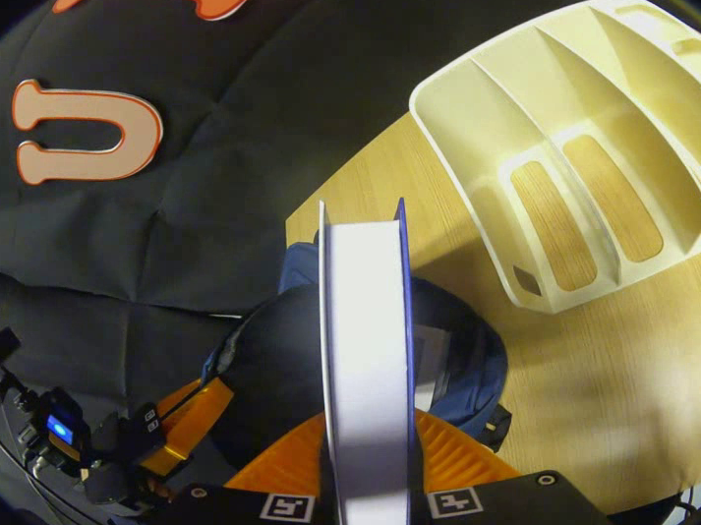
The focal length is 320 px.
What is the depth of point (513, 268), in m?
0.243
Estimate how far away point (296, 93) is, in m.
0.402
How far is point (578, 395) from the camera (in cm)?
25.2
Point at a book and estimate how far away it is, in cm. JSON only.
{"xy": [367, 357], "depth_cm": 12.3}
